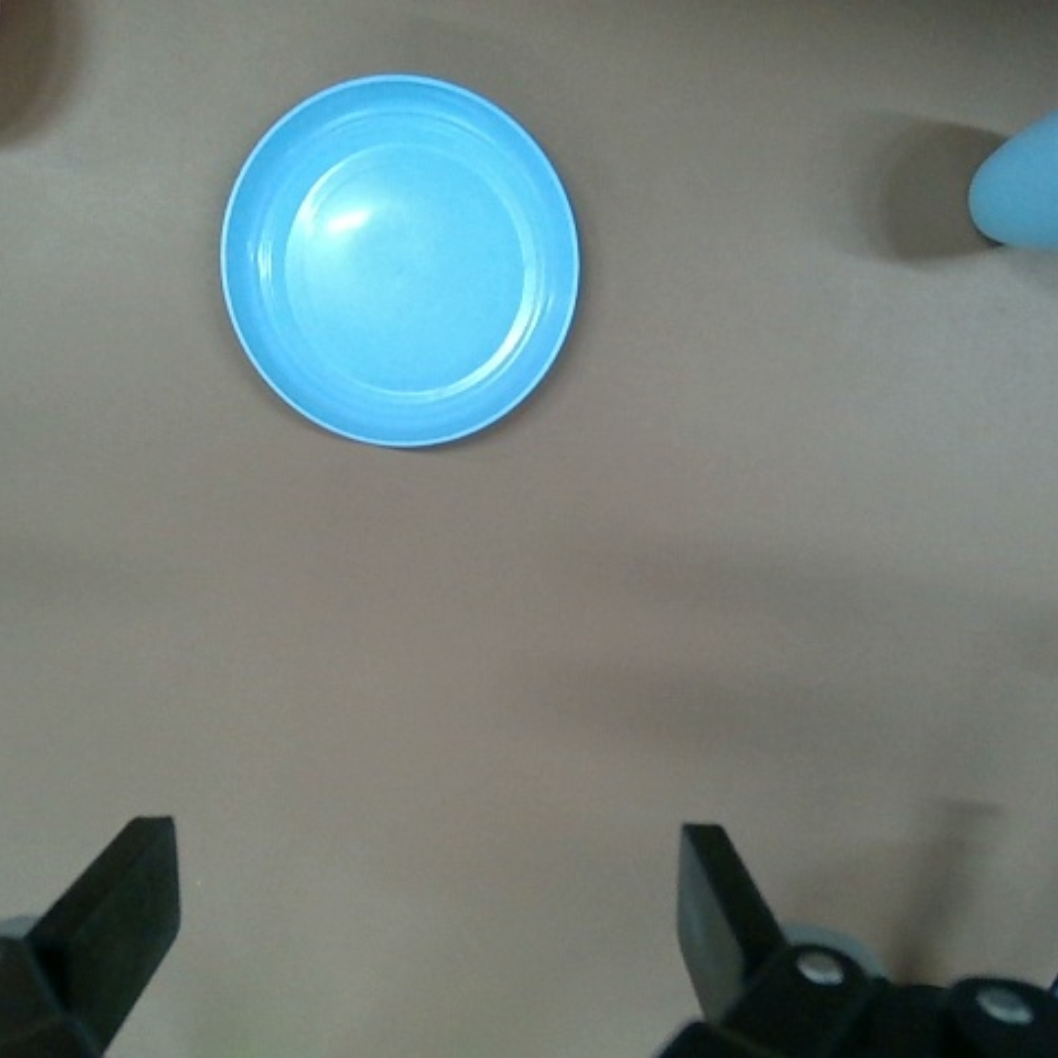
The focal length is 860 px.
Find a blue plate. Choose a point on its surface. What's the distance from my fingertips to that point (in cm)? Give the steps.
Where the fingertips would meet: pixel (436, 843), depth: about 16.4 cm
Blue plate: pixel (400, 261), depth: about 49.0 cm
Forward = object depth - fingertip depth = 49.0 - 16.4 = 32.6 cm
Right of the fingertips: about -4.2 cm
Down from the fingertips: about -21.6 cm
Straight-line distance = sqrt(forward^2 + right^2 + down^2) = sqrt(32.6^2 + (-4.2)^2 + (-21.6)^2) = 39.3 cm
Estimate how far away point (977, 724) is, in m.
0.56
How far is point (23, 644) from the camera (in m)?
0.54
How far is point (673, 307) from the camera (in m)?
0.50
